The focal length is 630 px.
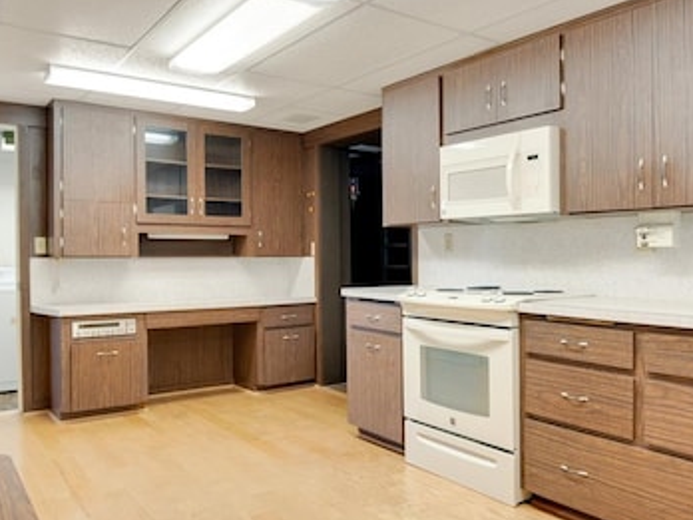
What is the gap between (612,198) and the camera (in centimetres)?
280

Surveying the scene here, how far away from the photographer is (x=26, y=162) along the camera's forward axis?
486cm

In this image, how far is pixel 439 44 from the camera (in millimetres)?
3311

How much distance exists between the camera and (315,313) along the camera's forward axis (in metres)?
5.62

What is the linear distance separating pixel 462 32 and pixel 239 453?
264cm

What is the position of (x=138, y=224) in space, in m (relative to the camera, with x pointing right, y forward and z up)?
(-1.57, 4.96, 0.27)

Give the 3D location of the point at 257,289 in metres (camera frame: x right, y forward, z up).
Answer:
(-0.79, 5.85, -0.27)

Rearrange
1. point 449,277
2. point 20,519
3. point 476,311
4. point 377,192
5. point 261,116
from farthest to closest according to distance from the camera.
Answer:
point 377,192 → point 261,116 → point 449,277 → point 476,311 → point 20,519

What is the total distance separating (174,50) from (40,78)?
3.73ft

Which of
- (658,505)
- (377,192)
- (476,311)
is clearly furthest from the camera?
(377,192)

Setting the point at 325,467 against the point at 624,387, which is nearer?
the point at 624,387

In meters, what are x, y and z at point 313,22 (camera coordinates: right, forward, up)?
(-0.15, 3.02, 1.13)

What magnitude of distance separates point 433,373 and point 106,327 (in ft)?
8.34

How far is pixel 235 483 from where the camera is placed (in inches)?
128

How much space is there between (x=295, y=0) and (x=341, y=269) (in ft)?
10.9

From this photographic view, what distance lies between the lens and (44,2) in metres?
2.86

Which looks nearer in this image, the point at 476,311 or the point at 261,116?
the point at 476,311

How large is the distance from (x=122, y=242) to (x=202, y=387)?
1.48m

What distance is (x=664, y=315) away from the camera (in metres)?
2.23

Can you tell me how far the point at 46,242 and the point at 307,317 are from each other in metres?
2.11

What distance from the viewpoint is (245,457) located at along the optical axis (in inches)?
145

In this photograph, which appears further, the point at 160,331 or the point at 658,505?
the point at 160,331

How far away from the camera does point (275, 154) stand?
223 inches
